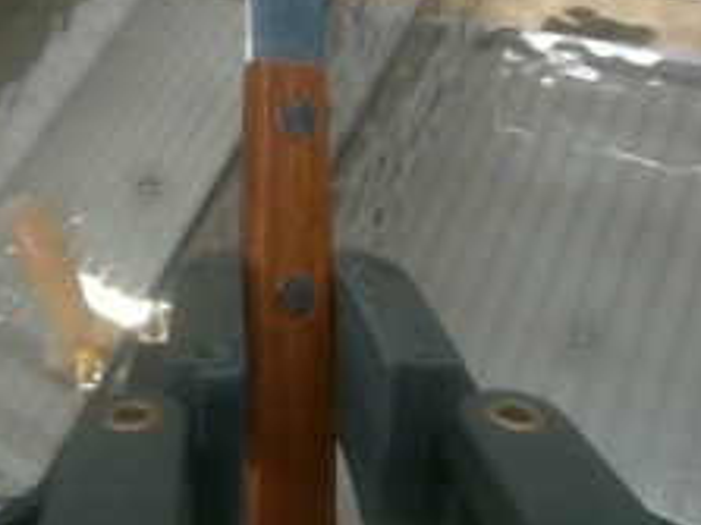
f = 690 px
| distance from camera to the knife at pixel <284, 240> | 8.8cm. |
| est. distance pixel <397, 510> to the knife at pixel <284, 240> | 3.5cm. |
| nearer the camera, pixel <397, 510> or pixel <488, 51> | Pixel <397, 510>. |
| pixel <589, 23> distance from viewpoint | 29.6cm. |
